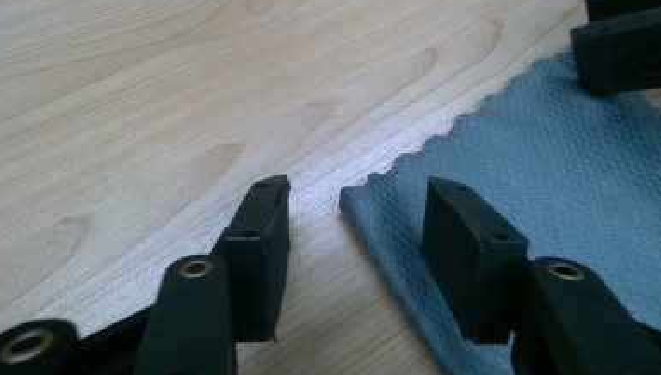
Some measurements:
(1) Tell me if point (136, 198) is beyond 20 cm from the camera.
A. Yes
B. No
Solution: B.
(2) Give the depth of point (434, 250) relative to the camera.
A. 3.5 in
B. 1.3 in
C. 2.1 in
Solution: A.
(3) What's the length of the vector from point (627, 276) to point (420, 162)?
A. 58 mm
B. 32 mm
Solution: A.
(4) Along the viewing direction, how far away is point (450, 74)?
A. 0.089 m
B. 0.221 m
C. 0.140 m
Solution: C.
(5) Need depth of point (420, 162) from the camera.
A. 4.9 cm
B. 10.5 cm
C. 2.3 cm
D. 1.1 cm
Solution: B.
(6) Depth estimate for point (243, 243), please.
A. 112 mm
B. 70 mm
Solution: B.
